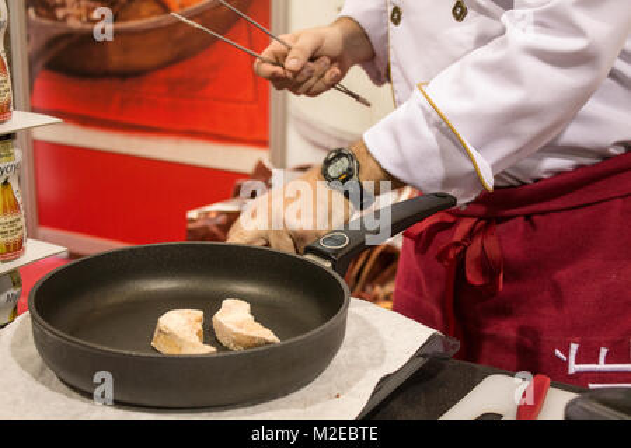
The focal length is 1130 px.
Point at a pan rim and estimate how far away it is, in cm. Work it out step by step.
Pixel: (180, 356)
Opposite edges: (28, 311), (348, 303)
Size in the image = sqrt((348 - 28)^2 + (311 - 303)^2) = 320 px
Physical size ≈ 25.2 cm
Depth = focal length * physical size / size in the image = 1130 * 25.2 / 320 = 89.0 cm
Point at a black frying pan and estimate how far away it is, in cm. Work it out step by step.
Pixel: (202, 277)
Opposite edges: (38, 345), (455, 202)
Size in the image = sqrt((455 - 38)^2 + (345 - 202)^2) = 441 px
Physical size ≈ 39.7 cm
Depth = focal length * physical size / size in the image = 1130 * 39.7 / 441 = 101.7 cm
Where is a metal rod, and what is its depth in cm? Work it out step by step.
Pixel: (264, 58)
Opposite edges: (171, 13), (369, 102)
Size in the image = sqrt((369 - 171)^2 + (102 - 13)^2) = 217 px
Physical size ≈ 27.2 cm
Depth = focal length * physical size / size in the image = 1130 * 27.2 / 217 = 141.6 cm
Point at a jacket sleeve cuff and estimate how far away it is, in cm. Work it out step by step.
Pixel: (428, 151)
Opposite edges: (382, 121), (490, 191)
Size in the image = sqrt((490 - 382)^2 + (191 - 121)^2) = 129 px
Physical size ≈ 12.7 cm
Depth = focal length * physical size / size in the image = 1130 * 12.7 / 129 = 111.2 cm
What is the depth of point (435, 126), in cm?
109.9
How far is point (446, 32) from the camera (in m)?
1.201
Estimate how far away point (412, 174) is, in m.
1.133
